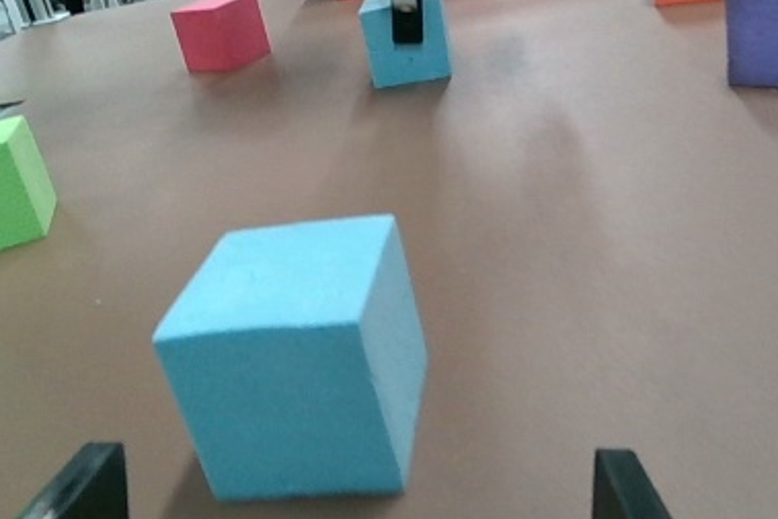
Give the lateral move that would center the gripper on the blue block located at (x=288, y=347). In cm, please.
2.4 centimetres to the left
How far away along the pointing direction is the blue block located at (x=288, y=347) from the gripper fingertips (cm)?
4.8 centimetres
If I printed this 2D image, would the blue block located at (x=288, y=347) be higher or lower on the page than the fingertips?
higher
